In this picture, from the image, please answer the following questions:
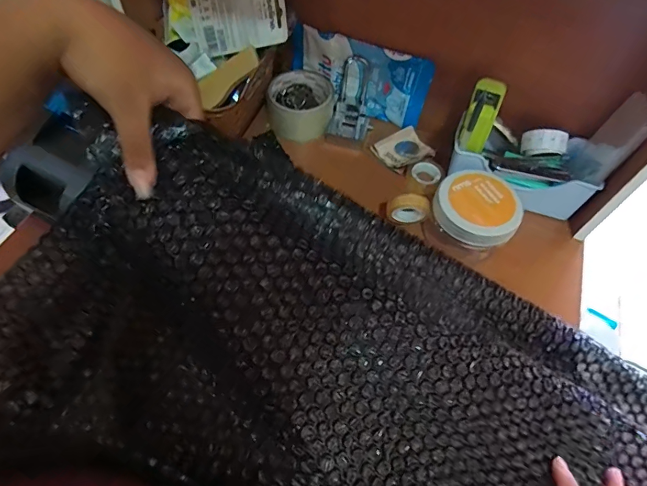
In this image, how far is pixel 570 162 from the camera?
0.486 metres

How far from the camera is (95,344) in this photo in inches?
12.88

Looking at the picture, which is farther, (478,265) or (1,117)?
(478,265)

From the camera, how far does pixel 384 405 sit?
30.8cm

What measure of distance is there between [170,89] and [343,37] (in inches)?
11.00

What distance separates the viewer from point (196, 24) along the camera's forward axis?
0.526 metres

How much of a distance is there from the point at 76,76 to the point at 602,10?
47.5cm

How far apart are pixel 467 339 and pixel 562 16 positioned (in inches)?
13.70

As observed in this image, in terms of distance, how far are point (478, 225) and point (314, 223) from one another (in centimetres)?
17.4

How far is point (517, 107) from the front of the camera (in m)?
0.512

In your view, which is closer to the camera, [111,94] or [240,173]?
[111,94]

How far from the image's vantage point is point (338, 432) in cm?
28.9

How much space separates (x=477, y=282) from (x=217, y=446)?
0.254 metres

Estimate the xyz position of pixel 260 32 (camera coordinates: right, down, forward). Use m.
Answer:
(-0.072, -0.243, 0.485)

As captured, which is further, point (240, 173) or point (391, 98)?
point (391, 98)

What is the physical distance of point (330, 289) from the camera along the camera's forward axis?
31.0 cm

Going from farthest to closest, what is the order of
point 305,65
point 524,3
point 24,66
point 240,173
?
point 305,65 > point 524,3 > point 240,173 > point 24,66

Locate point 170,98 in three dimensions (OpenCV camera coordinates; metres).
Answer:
(-0.114, -0.108, 0.313)

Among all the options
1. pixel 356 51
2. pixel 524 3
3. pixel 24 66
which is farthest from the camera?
pixel 356 51

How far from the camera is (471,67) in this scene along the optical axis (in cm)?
49.3

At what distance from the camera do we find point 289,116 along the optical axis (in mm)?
517

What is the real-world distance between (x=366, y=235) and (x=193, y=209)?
14.8 centimetres

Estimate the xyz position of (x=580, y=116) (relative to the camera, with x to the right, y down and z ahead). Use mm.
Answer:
(298, -147, 487)
